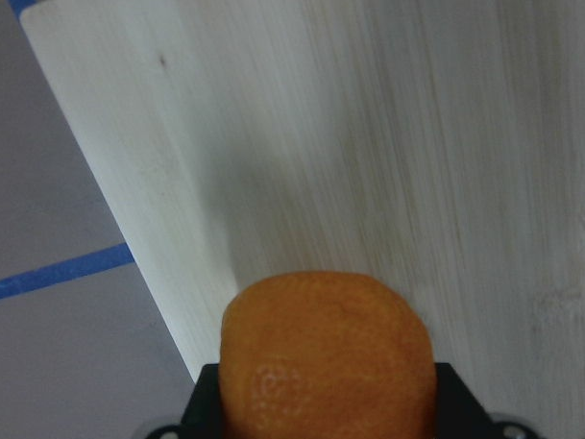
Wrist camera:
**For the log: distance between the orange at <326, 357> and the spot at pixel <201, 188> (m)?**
0.077 m

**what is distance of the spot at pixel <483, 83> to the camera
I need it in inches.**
5.5 in

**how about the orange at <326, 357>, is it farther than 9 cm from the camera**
yes

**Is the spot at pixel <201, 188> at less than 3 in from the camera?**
no

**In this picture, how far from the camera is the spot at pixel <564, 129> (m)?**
0.140 m

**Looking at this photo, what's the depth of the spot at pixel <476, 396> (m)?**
0.185 m

